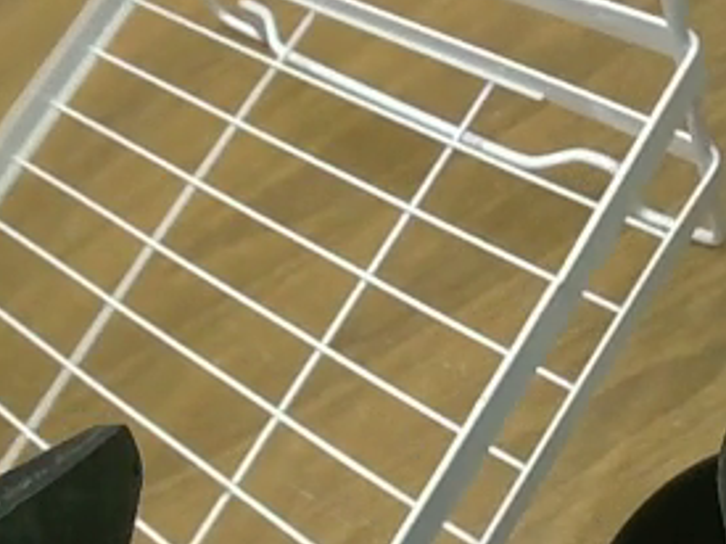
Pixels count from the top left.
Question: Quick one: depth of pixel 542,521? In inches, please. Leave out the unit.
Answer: 12.8

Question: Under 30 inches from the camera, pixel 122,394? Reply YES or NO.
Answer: YES

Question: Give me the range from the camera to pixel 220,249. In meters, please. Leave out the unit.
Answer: 0.426

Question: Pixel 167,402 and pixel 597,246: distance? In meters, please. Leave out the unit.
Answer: 0.217

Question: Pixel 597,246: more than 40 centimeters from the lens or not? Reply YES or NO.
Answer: NO

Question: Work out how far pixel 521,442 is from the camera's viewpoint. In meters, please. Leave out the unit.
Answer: 0.338

